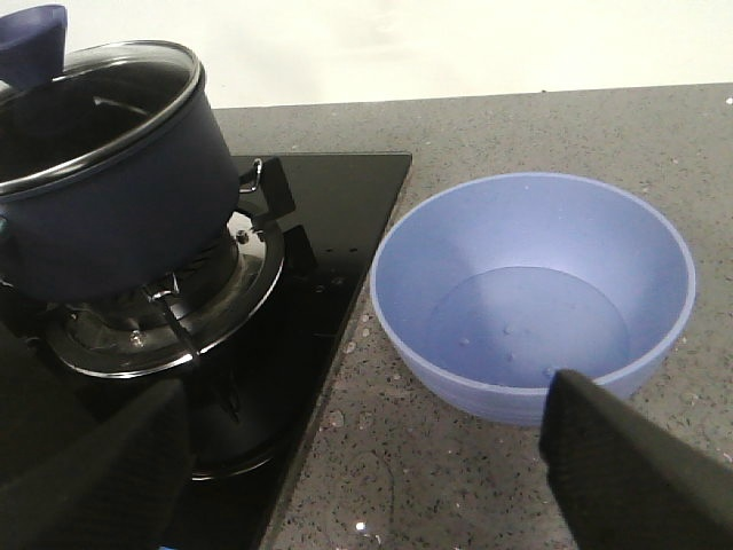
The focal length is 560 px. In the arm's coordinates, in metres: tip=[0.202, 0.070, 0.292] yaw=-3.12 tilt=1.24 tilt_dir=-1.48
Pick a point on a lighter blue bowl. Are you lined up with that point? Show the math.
Lighter blue bowl: pixel (533, 293)
Spot straight below the gripper: below the picture
Gap right in the picture ~ 0.068 m
Gap up in the picture ~ 0.171 m
Picture right, in the arm's axes = (cos(yaw), sin(yaw)) = (cos(-3.12), sin(-3.12)) = (-1.000, -0.022)
Picture up, in the arm's axes = (-sin(yaw), cos(yaw)) = (0.022, -1.000)
Move = gap right * picture right + gap up * picture up = 0.068 * (-1.000, -0.022) + 0.171 * (0.022, -1.000) = (-0.064, -0.172) m
New position = tip + move = (0.202, 0.070) + (-0.064, -0.172) = (0.138, -0.102) m
Distance to move = sqrt((-0.064)**2 + (-0.172)**2) = 0.184 m
Lined up (within 0.02 m)? 0.184 >= 0.02, so no
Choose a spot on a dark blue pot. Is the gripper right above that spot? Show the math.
Dark blue pot: pixel (109, 218)
Spot straight below the gripper: below the picture
Gap right in the picture ~ -0.146 m
Gap up in the picture ~ 0.174 m
Picture right, in the arm's axes = (cos(yaw), sin(yaw)) = (cos(-3.12), sin(-3.12)) = (-1.000, -0.022)
Picture up, in the arm's axes = (-sin(yaw), cos(yaw)) = (0.022, -1.000)
Move = gap right * picture right + gap up * picture up = -0.146 * (-1.000, -0.022) + 0.174 * (0.022, -1.000) = (0.150, -0.171) m
New position = tip + move = (0.202, 0.070) + (0.150, -0.171) = (0.352, -0.101) m
Distance to move = sqrt(0.150**2 + (-0.171)**2) = 0.227 m
Lined up (within 0.02 m)? 0.227 >= 0.02, so no
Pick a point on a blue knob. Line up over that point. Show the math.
Blue knob: pixel (31, 36)
Spot straight below the gripper: below the picture
Gap right in the picture ~ -0.163 m
Gap up in the picture ~ 0.228 m
Picture right, in the arm's axes = (cos(yaw), sin(yaw)) = (cos(-3.12), sin(-3.12)) = (-1.000, -0.022)
Picture up, in the arm's axes = (-sin(yaw), cos(yaw)) = (0.022, -1.000)
Move = gap right * picture right + gap up * picture up = -0.163 * (-1.000, -0.022) + 0.228 * (0.022, -1.000) = (0.168, -0.224) m
New position = tip + move = (0.202, 0.070) + (0.168, -0.224) = (0.370, -0.154) m
Distance to move = sqrt(0.168**2 + (-0.224)**2) = 0.280 m
Lined up to begin with (within 0.02 m)? 0.280 >= 0.02, so no
